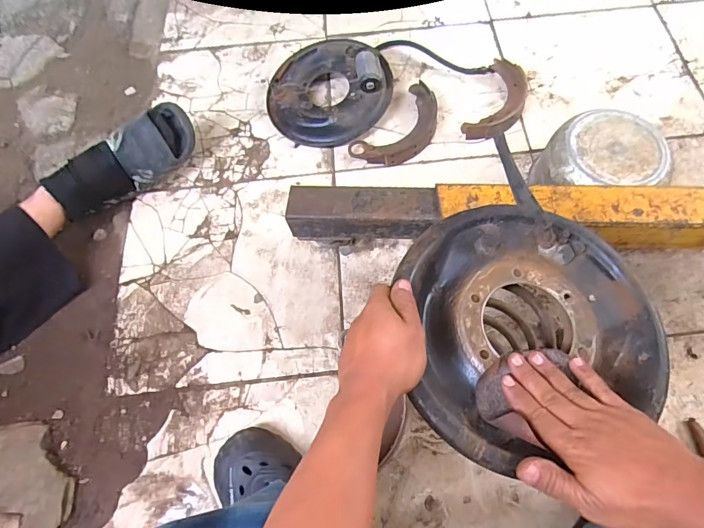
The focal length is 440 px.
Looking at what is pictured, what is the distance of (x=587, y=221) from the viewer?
60.9 centimetres

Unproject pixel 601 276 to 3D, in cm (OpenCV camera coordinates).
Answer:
(26.4, 1.4, 44.4)

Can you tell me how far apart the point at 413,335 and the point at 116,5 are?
48.38 inches

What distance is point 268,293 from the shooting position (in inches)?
31.49

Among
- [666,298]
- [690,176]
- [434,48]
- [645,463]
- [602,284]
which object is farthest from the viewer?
[434,48]

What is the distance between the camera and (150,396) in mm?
754

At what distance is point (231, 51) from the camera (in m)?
1.057

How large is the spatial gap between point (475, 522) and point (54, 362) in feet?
2.388

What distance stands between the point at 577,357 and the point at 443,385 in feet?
0.426

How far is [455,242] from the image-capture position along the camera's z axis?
1.498 ft

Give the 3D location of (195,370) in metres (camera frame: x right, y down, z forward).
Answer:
(-0.255, 0.177, 0.760)

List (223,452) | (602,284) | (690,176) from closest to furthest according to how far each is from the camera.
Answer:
(602,284)
(223,452)
(690,176)

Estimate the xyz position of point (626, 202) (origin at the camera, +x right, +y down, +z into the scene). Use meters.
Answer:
(0.402, -0.091, 0.611)

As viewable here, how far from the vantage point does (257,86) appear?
100.5 cm

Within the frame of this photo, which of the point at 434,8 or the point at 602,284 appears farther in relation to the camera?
the point at 434,8

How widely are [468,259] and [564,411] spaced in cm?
17.0

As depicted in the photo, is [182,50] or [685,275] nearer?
[685,275]

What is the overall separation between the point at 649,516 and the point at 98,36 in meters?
1.367

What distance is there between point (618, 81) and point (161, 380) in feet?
3.520

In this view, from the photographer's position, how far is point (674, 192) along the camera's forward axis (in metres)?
0.609

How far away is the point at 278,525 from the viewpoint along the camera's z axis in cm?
25.6

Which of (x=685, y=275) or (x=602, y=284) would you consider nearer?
(x=602, y=284)

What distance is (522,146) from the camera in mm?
876
